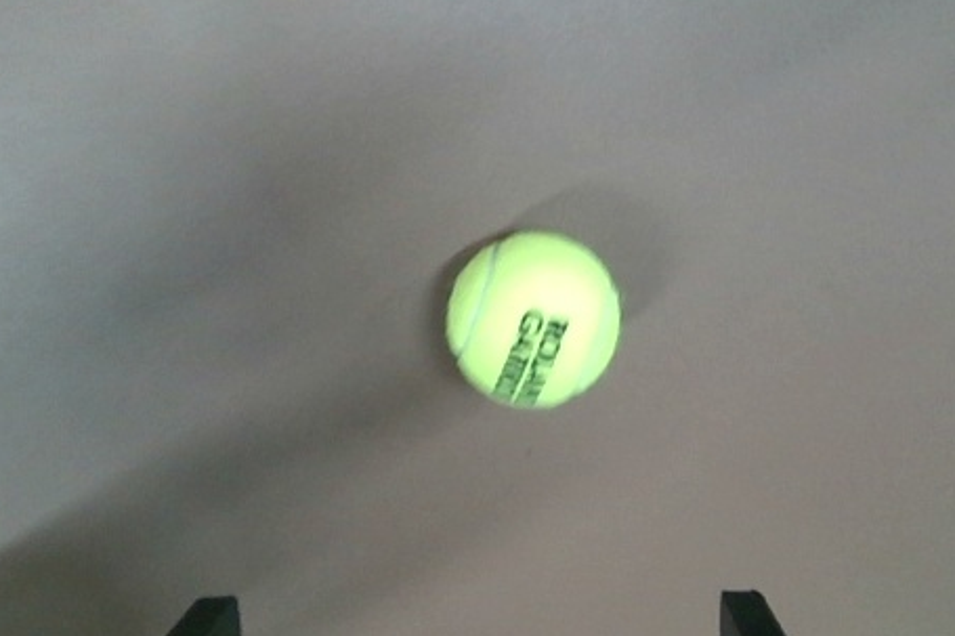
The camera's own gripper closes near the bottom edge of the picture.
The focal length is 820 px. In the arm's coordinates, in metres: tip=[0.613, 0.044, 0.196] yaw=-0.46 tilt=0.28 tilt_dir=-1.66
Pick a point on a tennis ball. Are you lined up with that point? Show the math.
Tennis ball: pixel (534, 309)
Where the gripper would land: (458, 315)
Gap right in the image ≈ 0.027 m
Gap up in the image ≈ 0.007 m
Image right, in the arm's axes = (cos(yaw), sin(yaw)) = (cos(-0.46), sin(-0.46)) = (0.896, -0.444)
Image up, in the arm's axes = (-sin(yaw), cos(yaw)) = (0.444, 0.896)
Move = gap right × image right + gap up × image up = 0.027 × (0.896, -0.444) + 0.007 × (0.444, 0.896) = (0.027, -0.006) m
Goal = tip + move = (0.613, 0.044) + (0.027, -0.006) = (0.640, 0.038) m
Length of the move = √(0.027² + (-0.006)²) = 0.028 m
Lined up (within 0.02 m)? 0.028 ≥ 0.02, so no
